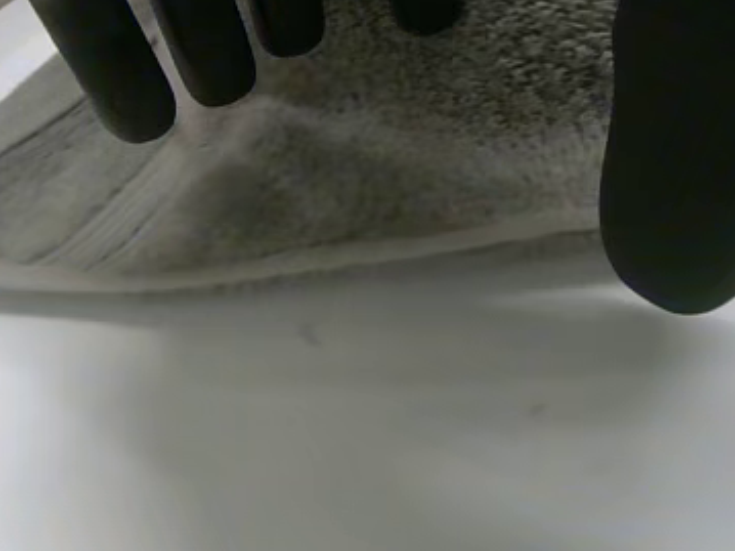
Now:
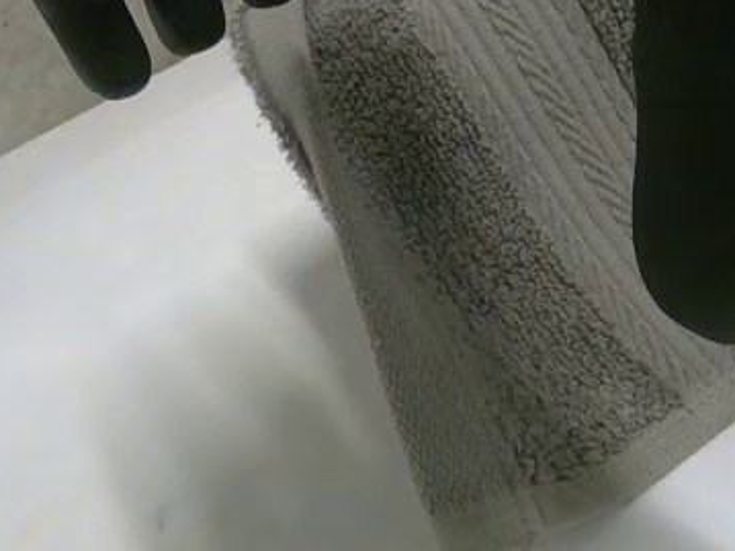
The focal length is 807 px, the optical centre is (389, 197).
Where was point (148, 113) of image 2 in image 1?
out of view
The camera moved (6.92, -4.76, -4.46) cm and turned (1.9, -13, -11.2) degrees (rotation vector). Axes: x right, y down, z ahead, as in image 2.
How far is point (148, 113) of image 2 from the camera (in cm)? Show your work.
In image 1: out of view, so can't triangulate
Depth: about 62.0 cm
